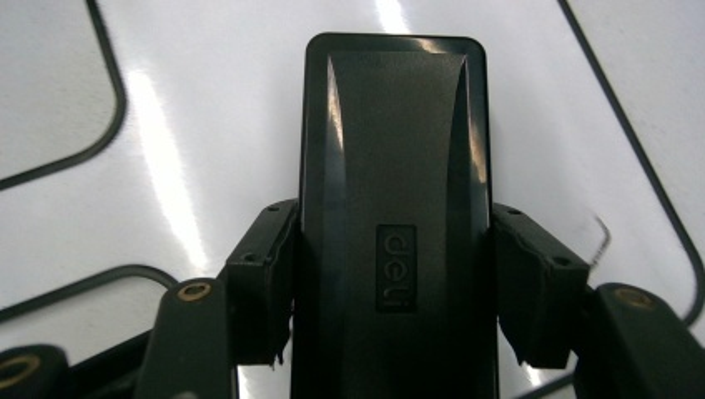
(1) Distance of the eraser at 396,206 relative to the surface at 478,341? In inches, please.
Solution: 1.3 inches.
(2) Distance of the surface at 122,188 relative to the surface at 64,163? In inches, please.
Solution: 0.8 inches.
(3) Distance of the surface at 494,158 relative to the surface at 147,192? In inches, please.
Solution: 4.6 inches.
